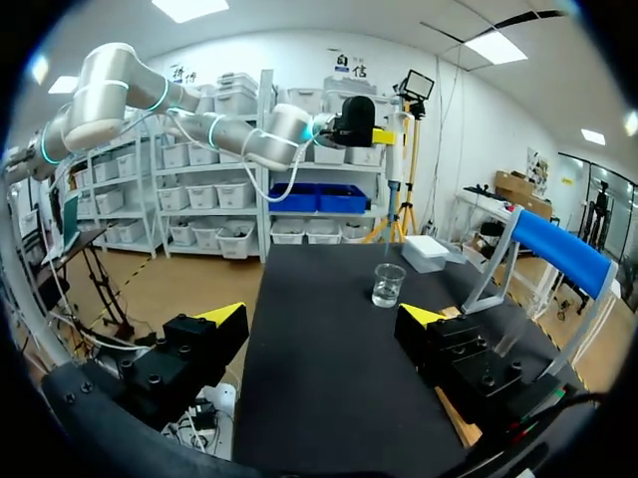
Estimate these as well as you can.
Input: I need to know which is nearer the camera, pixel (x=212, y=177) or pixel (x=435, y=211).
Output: pixel (x=212, y=177)
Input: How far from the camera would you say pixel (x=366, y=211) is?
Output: approx. 192 cm
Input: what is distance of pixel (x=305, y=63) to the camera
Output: approx. 174 cm
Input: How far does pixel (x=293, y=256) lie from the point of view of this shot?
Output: approx. 64 cm
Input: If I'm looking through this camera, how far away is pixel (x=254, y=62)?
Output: approx. 167 cm
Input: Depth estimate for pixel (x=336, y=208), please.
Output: approx. 180 cm
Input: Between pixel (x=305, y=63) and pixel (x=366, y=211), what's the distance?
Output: approx. 177 cm
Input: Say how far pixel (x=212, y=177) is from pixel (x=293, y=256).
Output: approx. 198 cm
